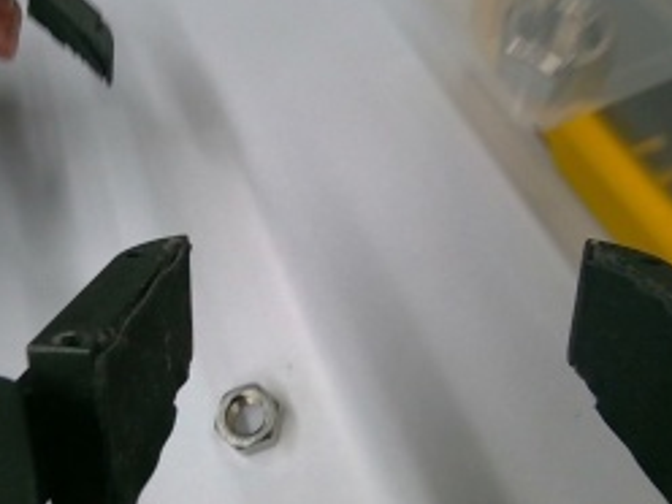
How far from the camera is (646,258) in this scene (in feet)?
0.308

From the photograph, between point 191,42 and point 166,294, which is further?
point 191,42

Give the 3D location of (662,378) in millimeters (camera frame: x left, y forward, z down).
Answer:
(-44, 81, 17)

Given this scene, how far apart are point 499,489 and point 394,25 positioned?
0.227m

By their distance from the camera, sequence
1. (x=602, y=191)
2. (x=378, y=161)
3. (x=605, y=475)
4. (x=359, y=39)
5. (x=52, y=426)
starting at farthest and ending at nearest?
(x=359, y=39) → (x=378, y=161) → (x=602, y=191) → (x=605, y=475) → (x=52, y=426)

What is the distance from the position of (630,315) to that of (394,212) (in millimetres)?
168

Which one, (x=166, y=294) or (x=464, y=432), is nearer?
(x=166, y=294)

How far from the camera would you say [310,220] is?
0.253 meters

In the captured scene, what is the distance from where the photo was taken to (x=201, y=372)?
223mm

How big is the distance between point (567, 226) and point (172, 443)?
17.6 centimetres

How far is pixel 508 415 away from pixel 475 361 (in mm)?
22

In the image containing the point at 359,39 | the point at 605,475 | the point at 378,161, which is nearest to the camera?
the point at 605,475

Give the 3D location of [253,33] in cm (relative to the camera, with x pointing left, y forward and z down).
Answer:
(4.4, 31.1, -11.7)

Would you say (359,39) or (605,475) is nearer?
(605,475)

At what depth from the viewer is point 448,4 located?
0.313 meters

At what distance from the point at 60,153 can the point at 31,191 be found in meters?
0.024

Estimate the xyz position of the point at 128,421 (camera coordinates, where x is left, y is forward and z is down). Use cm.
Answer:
(2.6, 7.4, 2.1)

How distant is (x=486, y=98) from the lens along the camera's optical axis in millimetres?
280

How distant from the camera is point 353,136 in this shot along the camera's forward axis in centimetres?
27.4

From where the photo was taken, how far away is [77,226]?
25.8cm

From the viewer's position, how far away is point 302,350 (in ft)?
0.737

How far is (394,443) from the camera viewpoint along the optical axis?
0.207 meters

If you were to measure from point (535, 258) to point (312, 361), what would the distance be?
0.321ft
